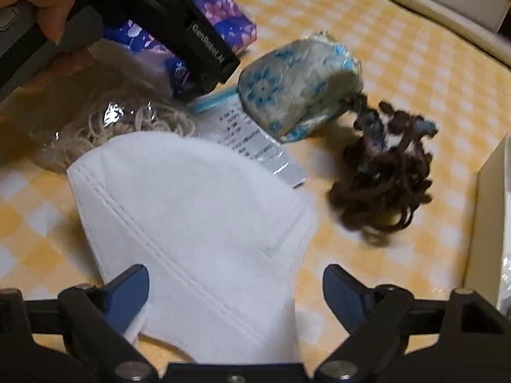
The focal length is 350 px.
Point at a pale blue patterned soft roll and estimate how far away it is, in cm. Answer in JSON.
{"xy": [292, 90], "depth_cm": 24.4}
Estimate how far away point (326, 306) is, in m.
0.19
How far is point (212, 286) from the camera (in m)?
0.15
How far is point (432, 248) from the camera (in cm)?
22.2
